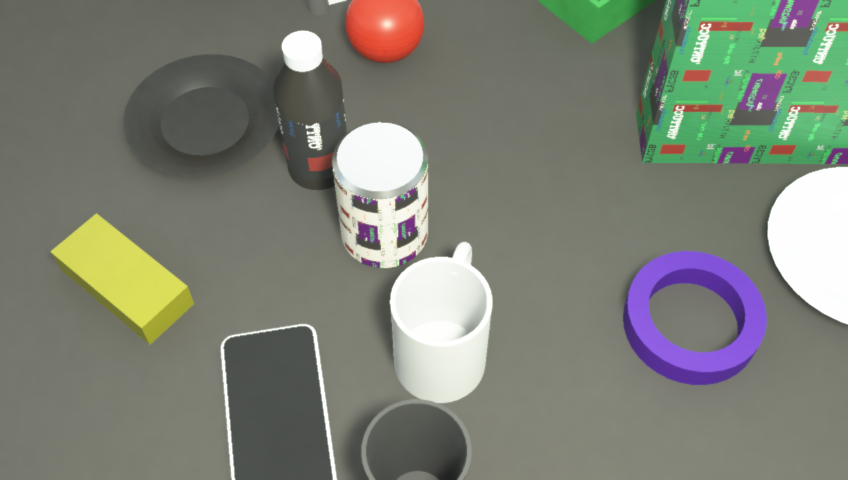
Q1. What distance separates the point at column 753, row 317 from the camera? Answer in centimeters.
A1. 82.4 cm

Q2. What's the distance to the mug located at column 441, row 315 from the camera position? Answer in centimeters.
A2. 83.6 cm

Q3. Report the depth value at the point at column 258, row 366. Answer in centimeters.
A3. 81.9 cm

Q4. What's the as-the-crow-flies distance from the bottle located at column 309, row 111 to the point at column 109, row 369? Answer in centimeters.
A4. 25.9 cm

Q5. does the can located at column 382, row 193 exceed 100 cm in distance from the camera
A5. no

Q6. Checking: how far is the point at column 62, row 355 from my camera right now? Answer in centimeters.
A6. 83.3 cm

